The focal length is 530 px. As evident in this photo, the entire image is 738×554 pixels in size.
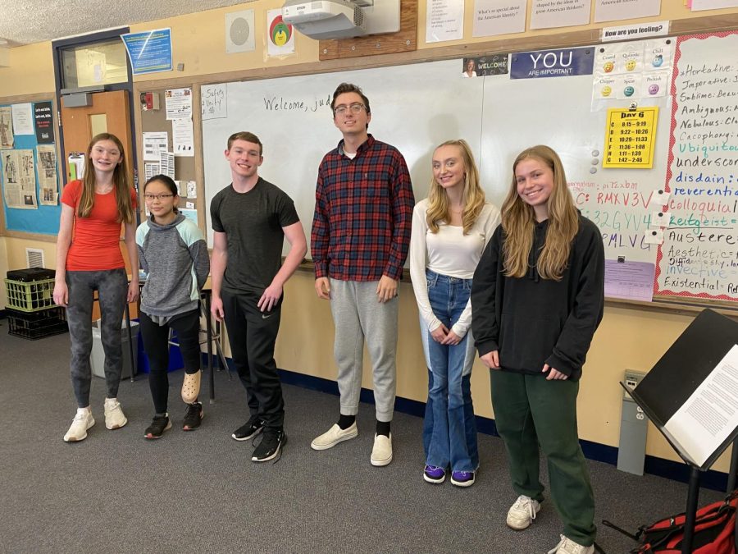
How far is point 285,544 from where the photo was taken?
191 cm

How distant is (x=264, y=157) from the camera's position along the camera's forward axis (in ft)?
10.8

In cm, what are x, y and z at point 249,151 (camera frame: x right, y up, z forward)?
(-53, 55, 235)

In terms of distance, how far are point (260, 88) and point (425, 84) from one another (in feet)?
3.59

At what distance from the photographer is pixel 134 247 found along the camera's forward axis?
2.82 meters

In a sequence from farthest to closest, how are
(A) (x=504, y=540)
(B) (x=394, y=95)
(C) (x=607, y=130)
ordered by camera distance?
(B) (x=394, y=95), (C) (x=607, y=130), (A) (x=504, y=540)

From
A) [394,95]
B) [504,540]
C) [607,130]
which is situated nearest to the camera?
[504,540]

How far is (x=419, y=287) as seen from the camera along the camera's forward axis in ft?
7.24

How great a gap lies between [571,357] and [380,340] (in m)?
0.99

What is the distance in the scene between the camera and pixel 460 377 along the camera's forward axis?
2.17m

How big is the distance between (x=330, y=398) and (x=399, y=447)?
0.75m

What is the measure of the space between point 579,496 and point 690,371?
549 mm

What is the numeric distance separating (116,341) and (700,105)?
2.86m

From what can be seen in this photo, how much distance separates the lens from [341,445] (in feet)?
8.68

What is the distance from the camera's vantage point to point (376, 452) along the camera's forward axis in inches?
97.3

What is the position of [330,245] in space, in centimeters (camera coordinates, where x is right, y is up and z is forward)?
(-18, 15, 252)

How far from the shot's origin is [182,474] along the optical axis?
93.0 inches

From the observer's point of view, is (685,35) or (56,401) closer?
(685,35)

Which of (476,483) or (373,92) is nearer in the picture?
(476,483)

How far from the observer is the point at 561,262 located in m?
1.65

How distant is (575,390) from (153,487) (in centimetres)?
175

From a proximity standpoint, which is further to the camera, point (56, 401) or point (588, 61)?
point (56, 401)

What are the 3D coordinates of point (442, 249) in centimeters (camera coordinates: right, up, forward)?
(30, 11, 216)
